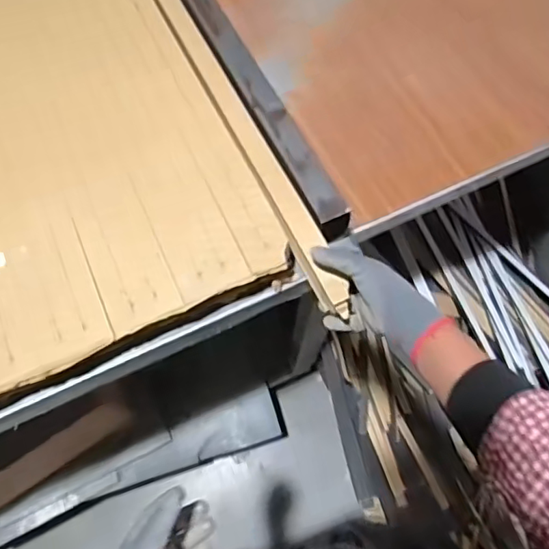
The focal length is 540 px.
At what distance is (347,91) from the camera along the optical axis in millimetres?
811

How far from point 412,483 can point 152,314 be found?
846 millimetres

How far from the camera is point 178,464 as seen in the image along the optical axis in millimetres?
1282

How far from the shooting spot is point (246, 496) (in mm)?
1439

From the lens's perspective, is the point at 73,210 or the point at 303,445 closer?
the point at 73,210

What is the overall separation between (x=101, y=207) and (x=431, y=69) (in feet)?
1.779

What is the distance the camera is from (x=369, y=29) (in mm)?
846

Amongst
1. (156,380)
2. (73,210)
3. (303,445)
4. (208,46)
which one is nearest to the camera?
(73,210)

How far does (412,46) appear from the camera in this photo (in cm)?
83.3

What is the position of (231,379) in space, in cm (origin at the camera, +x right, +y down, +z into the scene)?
(-10.7, 24.3, 130.8)

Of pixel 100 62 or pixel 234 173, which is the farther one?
pixel 100 62

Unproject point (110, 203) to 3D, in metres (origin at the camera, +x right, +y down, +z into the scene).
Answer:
(-0.208, -0.090, 0.657)

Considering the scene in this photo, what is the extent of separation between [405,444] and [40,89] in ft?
3.321

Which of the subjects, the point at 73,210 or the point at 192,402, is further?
the point at 192,402

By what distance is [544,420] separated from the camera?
437 mm

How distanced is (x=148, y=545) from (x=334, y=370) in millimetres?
743

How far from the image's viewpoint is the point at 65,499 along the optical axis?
4.060 feet

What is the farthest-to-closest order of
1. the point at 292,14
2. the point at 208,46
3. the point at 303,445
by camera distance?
1. the point at 303,445
2. the point at 292,14
3. the point at 208,46

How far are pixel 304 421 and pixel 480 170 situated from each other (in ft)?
2.966

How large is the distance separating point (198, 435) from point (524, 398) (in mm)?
962

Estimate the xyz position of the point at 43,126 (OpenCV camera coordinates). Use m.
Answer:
(-0.325, -0.207, 0.710)

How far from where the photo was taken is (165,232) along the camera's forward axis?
645 millimetres

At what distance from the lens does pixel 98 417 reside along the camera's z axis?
48.56 inches
